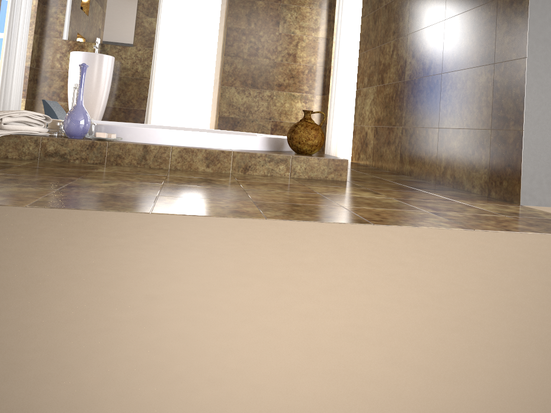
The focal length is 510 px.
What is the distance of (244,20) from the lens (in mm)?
5786

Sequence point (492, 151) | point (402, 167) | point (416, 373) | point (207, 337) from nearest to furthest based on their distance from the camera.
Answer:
point (416, 373)
point (207, 337)
point (492, 151)
point (402, 167)

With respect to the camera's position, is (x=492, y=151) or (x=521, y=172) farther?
(x=492, y=151)

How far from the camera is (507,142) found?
2554 millimetres

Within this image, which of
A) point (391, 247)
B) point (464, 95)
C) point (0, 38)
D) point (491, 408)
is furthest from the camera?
point (0, 38)

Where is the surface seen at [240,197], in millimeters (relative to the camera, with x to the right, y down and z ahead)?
(-133, -37, 1954)

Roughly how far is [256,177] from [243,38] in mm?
3574

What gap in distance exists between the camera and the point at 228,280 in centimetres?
94

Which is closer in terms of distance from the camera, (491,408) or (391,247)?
(491,408)

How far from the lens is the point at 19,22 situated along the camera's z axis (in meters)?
4.66

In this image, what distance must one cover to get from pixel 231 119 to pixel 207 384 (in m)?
5.52

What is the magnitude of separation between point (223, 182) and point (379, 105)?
2.36 meters

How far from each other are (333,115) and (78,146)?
3.32 m

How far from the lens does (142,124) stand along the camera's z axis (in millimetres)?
4450

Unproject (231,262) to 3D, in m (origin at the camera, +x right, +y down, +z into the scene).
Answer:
(-0.09, 0.11, 1.05)

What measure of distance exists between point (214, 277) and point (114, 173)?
1584 mm

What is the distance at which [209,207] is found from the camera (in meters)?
1.66

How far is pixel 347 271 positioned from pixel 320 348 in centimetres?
38

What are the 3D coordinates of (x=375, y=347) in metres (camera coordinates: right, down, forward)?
(0.13, 0.18, 0.71)

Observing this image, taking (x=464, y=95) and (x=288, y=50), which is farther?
(x=288, y=50)

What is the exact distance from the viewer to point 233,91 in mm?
5907

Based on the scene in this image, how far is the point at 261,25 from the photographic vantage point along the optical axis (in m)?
5.83

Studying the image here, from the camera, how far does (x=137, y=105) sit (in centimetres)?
576
